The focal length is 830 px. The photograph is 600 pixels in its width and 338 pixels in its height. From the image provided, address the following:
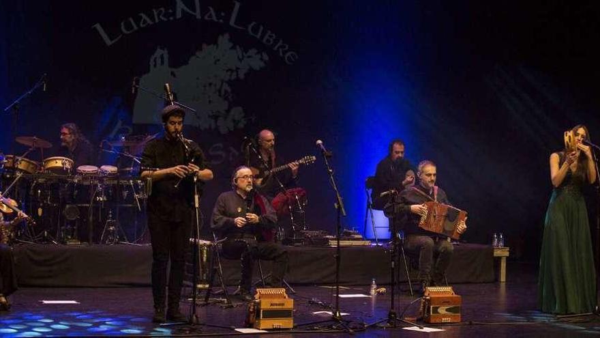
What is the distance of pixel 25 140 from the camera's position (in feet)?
35.6

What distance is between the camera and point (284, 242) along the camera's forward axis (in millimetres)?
11133

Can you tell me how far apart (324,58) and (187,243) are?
6.52 metres

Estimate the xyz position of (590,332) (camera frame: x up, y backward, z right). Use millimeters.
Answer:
(-1404, -7102, 2489)

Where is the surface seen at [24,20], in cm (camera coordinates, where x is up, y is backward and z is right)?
(214, -1191, -397)

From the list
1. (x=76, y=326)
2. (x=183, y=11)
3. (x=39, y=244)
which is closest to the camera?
(x=76, y=326)

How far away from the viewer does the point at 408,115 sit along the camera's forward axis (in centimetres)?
1357

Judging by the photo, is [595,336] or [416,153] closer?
[595,336]

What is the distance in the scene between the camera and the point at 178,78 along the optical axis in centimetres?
1234

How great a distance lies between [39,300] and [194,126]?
4.50 meters

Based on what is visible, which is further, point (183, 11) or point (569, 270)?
point (183, 11)

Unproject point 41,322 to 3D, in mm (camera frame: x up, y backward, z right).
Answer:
(-1299, -7008, -2191)

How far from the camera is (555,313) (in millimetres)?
8055

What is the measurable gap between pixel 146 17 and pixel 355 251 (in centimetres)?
473

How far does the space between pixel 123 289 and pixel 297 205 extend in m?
2.66

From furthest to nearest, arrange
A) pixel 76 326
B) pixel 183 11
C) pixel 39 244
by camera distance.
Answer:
pixel 183 11, pixel 39 244, pixel 76 326

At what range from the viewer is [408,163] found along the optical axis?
39.1 ft

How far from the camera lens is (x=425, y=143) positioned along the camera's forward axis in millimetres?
13625

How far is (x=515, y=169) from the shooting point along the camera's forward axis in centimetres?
1361

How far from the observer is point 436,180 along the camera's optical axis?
537 inches

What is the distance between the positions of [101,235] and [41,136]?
1.80 meters

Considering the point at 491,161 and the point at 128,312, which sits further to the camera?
the point at 491,161

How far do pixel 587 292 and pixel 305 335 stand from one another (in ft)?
9.97
